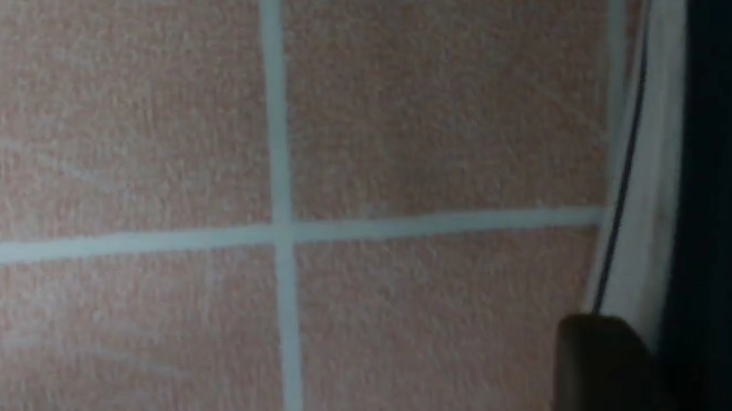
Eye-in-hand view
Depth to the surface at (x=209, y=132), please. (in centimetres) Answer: approx. 14.5 cm
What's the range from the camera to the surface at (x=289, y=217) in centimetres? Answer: approx. 14.9 cm
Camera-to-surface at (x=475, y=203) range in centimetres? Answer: approx. 15.2 cm
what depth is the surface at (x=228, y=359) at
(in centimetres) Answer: approx. 15.2 cm
